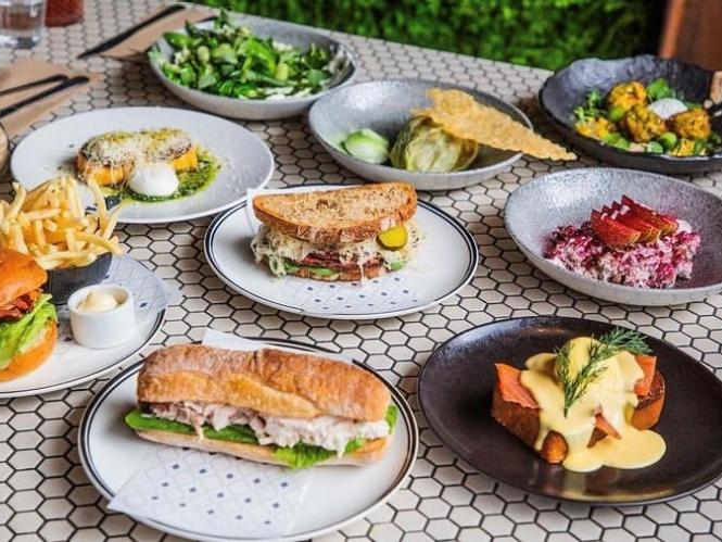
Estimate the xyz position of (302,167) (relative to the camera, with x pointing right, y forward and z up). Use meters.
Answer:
(-0.15, 2.63, 0.26)

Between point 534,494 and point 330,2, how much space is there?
12.9 ft

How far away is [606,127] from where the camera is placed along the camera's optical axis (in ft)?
9.31

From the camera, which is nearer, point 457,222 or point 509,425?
point 509,425

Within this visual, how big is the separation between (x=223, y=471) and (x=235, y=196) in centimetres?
97

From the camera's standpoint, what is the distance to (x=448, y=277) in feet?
7.02

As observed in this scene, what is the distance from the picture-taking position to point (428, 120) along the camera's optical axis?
261 cm

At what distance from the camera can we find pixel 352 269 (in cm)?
211

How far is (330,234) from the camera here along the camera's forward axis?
209 cm

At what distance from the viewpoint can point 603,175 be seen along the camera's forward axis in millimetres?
2456

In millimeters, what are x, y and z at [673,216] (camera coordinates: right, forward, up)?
(720, 2387, 125)

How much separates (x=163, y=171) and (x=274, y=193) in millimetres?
287

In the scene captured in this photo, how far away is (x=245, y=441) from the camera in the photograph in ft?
5.18

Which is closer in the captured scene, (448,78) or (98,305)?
(98,305)

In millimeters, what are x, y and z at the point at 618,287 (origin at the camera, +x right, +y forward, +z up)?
(507, 2043, -32)

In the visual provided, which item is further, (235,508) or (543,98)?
(543,98)

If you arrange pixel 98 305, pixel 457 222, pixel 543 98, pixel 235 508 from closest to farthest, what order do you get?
pixel 235 508 < pixel 98 305 < pixel 457 222 < pixel 543 98

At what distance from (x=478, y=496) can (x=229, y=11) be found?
2.11 metres

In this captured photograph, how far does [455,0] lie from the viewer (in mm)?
4955

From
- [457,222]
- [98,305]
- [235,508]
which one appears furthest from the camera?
[457,222]

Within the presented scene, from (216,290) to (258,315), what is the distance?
13 cm

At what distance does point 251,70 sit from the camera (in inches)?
113

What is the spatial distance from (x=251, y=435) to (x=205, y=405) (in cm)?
8
